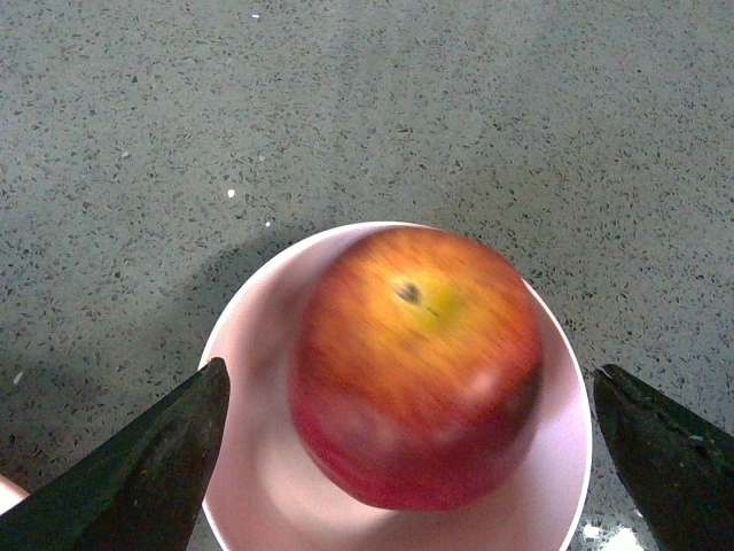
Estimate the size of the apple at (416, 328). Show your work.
Actual size ≈ 6.7 cm
Opposite edges: (407, 508), (422, 227)
Size in pixels = √((422 − 407)² + (508 − 227)²) = 281 px
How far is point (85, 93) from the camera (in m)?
0.207
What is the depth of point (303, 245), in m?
0.134
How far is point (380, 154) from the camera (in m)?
0.215
